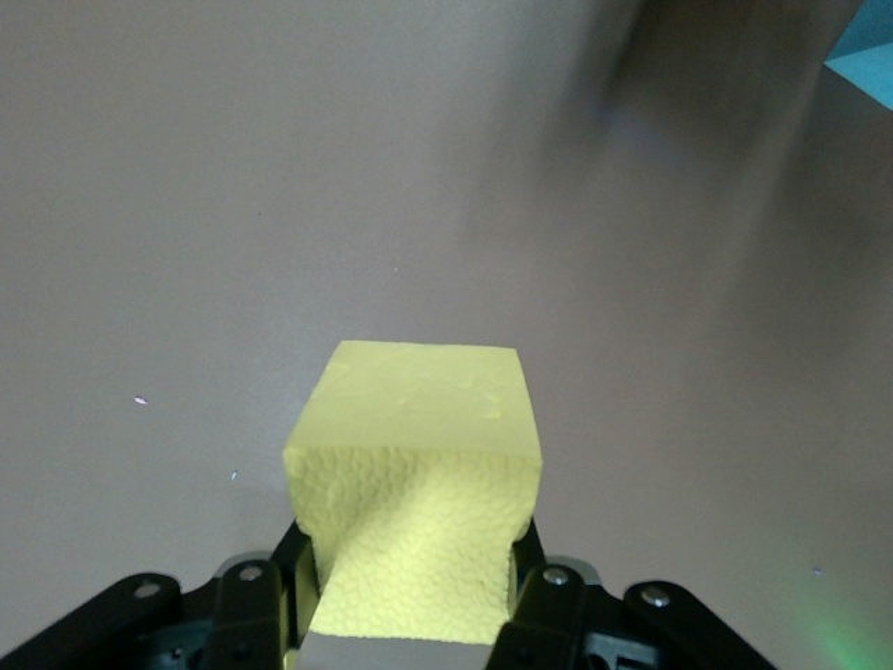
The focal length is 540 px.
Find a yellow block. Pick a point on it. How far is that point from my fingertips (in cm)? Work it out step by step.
Where the fingertips would meet: at (416, 545), depth ≈ 16.4 cm
Yellow block: at (413, 461), depth ≈ 12.7 cm
Ahead = object depth - fingertip depth = 12.7 - 16.4 = -3.7 cm
Right of the fingertips ≈ 0.2 cm
Down from the fingertips ≈ -3.4 cm
Total distance = sqrt(ahead^2 + right^2 + down^2) = sqrt((-3.7)^2 + 0.2^2 + (-3.4)^2) = 5.0 cm
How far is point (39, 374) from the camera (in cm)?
40.4
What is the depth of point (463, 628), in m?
0.145
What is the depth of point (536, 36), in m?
0.340
